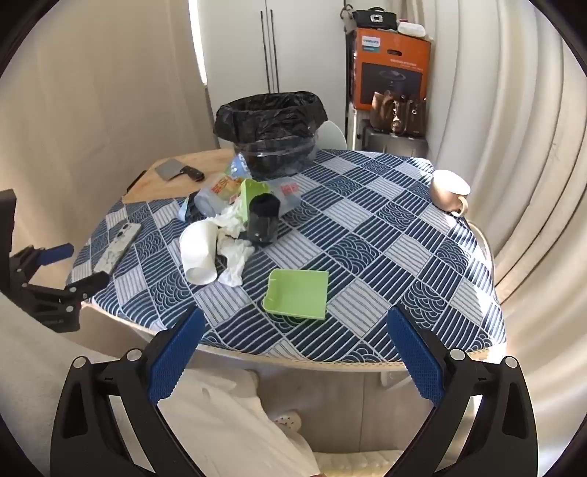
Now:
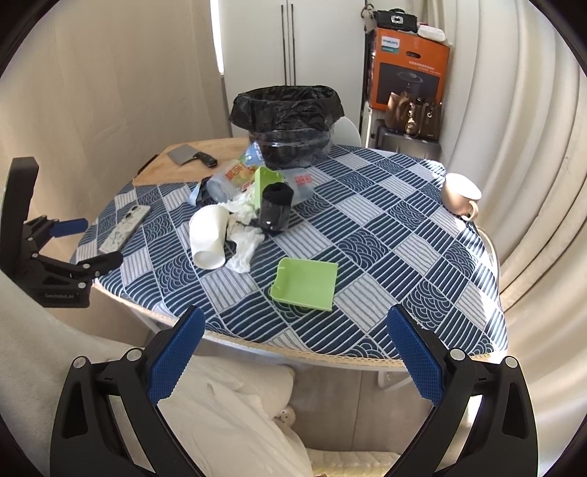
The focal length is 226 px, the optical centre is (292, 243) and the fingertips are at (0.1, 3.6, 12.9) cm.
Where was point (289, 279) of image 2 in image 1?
[281, 290]
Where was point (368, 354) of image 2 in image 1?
[364, 359]
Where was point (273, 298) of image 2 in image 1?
[266, 310]
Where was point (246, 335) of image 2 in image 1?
[242, 348]
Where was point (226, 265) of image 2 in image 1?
[218, 279]
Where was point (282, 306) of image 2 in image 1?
[276, 318]
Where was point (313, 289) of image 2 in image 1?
[305, 298]
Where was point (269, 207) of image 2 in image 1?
[257, 219]
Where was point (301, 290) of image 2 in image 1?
[293, 301]
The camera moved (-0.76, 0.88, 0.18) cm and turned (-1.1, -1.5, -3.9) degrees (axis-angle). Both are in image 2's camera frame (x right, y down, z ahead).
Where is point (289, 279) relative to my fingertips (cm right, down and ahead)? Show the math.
Same point in image 1: (281, 290)
Lens distortion: small
With the camera's turn undone = (281, 290) rotated by (1.1, 1.5, 3.9) degrees = (284, 285)
Parallax in y = 285 - 279 = 6 px, too small to triangulate
Depth by eye ≈ 31.8 cm
Right of the camera = (x - centre x) * depth / focal length = (289 - 292) * 31.8 / 226 = -0.4 cm
Down from the camera = (y - centre y) * depth / focal length = (279 - 243) * 31.8 / 226 = 5.1 cm
From the fingertips = (right, down, depth) - fingertips = (-0.4, 5.1, 31.8) - (0.1, 3.6, 12.9) = (-0.5, 1.5, 18.9) cm
Between the fingers? no
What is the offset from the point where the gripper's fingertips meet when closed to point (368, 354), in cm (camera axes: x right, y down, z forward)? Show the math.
Same point in image 1: (364, 359)
Lens distortion: too large to triangulate
Depth by eye ≈ 26.0 cm
Right of the camera ≈ 10.0 cm
Down from the camera ≈ 14.6 cm
From the fingertips = (right, down, depth) - fingertips = (10.0, 14.6, 26.0) - (0.1, 3.6, 12.9) = (9.9, 11.0, 13.1) cm
Between the fingers? no
